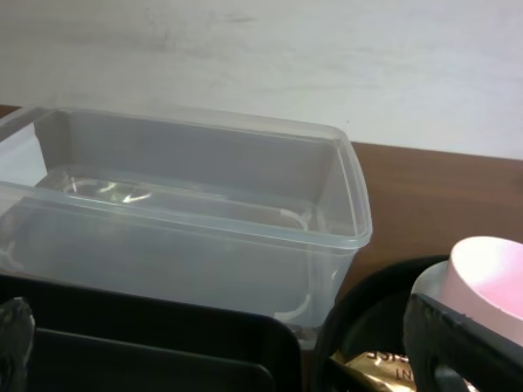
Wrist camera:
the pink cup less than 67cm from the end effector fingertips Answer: Yes
